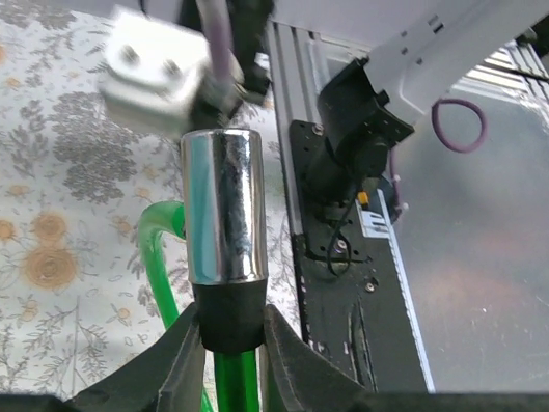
Could you tell me the width of the chrome cylinder? Reply in plain English. Answer: About 0.019 meters, judging by the image.
What's the overall length of the chrome cylinder? Reply in plain English. Answer: Best guess, 0.037 meters.
